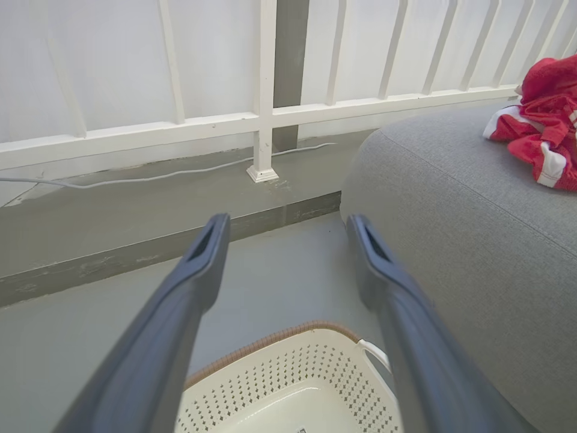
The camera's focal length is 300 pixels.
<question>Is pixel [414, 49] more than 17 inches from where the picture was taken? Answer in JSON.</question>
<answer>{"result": true}</answer>
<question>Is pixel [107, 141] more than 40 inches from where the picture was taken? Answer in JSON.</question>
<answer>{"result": false}</answer>
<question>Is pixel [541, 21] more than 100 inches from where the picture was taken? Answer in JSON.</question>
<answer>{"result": false}</answer>
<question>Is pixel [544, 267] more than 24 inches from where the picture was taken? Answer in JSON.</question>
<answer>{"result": false}</answer>
